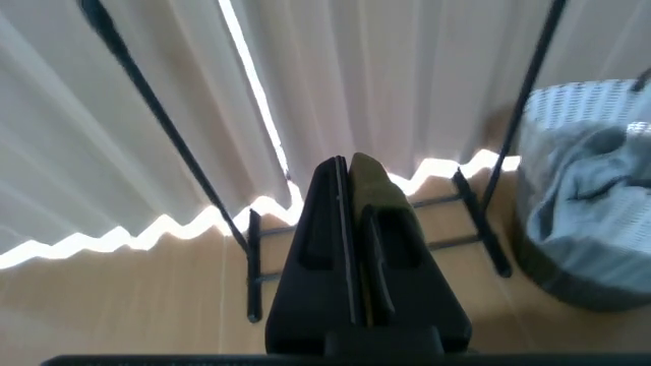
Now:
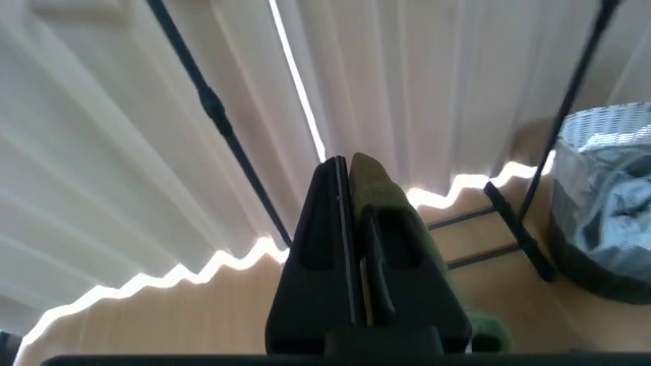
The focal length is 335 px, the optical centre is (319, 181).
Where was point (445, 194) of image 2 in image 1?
[408, 177]
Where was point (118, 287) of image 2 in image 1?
[51, 245]
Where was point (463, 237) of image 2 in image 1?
[422, 224]
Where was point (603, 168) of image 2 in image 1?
[565, 143]
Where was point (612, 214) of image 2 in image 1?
[568, 197]
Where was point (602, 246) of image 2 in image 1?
[555, 235]
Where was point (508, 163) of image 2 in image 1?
[480, 150]
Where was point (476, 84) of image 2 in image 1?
[443, 51]
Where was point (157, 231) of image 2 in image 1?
[87, 186]
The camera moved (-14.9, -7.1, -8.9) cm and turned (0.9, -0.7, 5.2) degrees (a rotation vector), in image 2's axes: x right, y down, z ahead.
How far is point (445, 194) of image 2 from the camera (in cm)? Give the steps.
Same point in image 1: (408, 177)
Lens distortion: small
Corrected for the turn = (408, 177) rotated by (-0.9, 0.7, -5.2) degrees = (412, 174)
Parallax in x = 412 − 445 = -33 px
Pixels from centre = 412 − 319 = 93 px
Depth = (focal length × move right − pixels from centre × move ahead) ÷ parallax = (335 × (-14.9) − 93 × (-8.9)) ÷ (-33) = (-4991.5 − (-827.7)) ÷ (-33) = -4163.8 ÷ (-33) = 126.2 cm
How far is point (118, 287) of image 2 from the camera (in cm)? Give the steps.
Same point in image 1: (51, 245)
Lens distortion: small
Corrected for the turn = (51, 245) rotated by (-0.9, 0.7, -5.2) degrees = (64, 274)
Parallax in x = 64 − 118 = -54 px
Pixels from centre = 64 − 319 = -255 px
Depth = (focal length × move right − pixels from centre × move ahead) ÷ parallax = (335 × (-14.9) − (-255) × (-8.9)) ÷ (-54) = (-4991.5 − 2269.5) ÷ (-54) = -7261 ÷ (-54) = 134.5 cm
